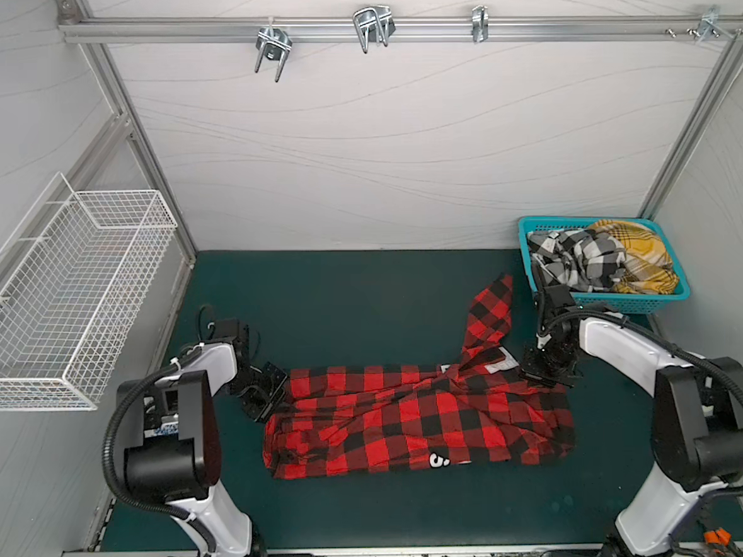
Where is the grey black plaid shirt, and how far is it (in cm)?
(593, 256), 107.8 cm
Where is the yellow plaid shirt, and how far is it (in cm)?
(648, 269), 106.7 cm
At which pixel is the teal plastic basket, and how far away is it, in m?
(631, 302), 1.057 m
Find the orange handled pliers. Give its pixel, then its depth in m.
(712, 533), 0.786 m
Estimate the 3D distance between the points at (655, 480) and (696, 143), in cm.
79.0
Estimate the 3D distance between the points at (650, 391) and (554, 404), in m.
0.398
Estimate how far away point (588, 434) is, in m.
0.915
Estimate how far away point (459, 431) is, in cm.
89.7
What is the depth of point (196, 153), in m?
1.042
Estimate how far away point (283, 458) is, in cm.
86.0
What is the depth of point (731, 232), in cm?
91.0
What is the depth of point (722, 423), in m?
0.510
